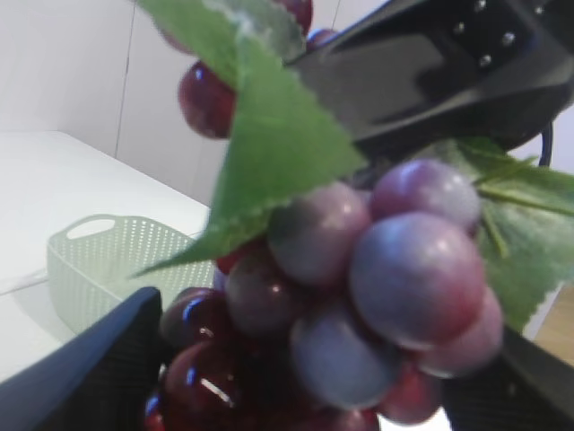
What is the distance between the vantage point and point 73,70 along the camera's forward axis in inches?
44.22

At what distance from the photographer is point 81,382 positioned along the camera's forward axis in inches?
2.98

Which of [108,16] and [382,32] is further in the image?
[108,16]

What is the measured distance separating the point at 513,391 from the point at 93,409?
75 millimetres

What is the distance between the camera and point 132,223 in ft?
1.953

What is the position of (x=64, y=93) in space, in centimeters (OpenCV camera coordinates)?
(-56.6, -27.1, 112.7)

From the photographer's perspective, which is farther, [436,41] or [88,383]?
[436,41]

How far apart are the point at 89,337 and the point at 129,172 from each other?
0.973 metres

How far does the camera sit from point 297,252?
8.3 cm

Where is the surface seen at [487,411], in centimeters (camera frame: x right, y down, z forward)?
(4.0, 4.2, 8.9)

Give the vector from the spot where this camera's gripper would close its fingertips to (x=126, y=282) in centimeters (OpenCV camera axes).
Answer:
(-22.3, 8.0, 48.6)

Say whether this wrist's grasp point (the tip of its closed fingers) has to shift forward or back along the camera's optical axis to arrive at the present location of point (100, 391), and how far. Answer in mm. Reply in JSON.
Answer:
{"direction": "back", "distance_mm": 37}

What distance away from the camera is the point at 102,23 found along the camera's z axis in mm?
1142

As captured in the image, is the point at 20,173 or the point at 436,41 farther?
the point at 20,173

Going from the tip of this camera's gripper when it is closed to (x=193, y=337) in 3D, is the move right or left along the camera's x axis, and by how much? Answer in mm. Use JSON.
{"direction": "left", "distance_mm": 24}

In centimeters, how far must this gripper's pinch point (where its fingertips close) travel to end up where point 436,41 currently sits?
9.8

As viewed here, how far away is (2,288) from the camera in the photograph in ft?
1.781

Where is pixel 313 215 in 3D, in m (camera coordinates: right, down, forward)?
(0.005, 0.003, 0.083)

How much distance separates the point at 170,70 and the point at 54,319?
1.031 meters

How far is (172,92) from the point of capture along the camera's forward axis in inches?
56.26

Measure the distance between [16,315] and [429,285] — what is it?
55.9 cm

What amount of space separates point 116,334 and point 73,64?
120.2 cm

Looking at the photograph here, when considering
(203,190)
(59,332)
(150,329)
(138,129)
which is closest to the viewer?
(150,329)

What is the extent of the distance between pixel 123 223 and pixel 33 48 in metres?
0.680

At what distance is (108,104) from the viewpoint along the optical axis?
49.26 inches

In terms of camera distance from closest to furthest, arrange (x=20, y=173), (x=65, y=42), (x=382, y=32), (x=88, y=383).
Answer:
(x=88, y=383) → (x=382, y=32) → (x=20, y=173) → (x=65, y=42)

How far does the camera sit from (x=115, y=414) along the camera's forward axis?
3.56 inches
